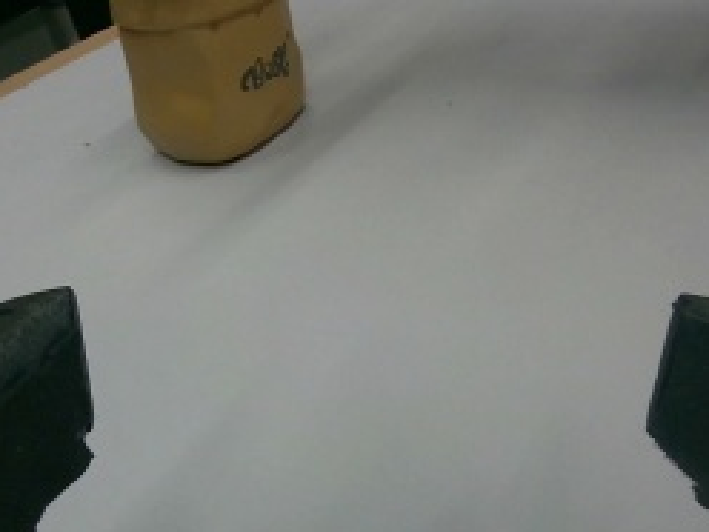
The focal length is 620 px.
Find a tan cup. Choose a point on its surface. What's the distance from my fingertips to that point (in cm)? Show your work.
Where the fingertips would meet: at (381, 354), depth ≈ 11.2 cm
Tan cup: at (210, 50), depth ≈ 25.4 cm
Ahead = object depth - fingertip depth = 25.4 - 11.2 = 14.2 cm
Right of the fingertips ≈ -5.8 cm
Down from the fingertips ≈ -12.3 cm
Distance = √(ahead² + right² + down²) = √(14.2² + (-5.8)² + (-12.3)²) = 19.7 cm
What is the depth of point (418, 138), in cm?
27.9
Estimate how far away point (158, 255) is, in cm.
24.6
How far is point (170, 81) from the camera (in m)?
0.27
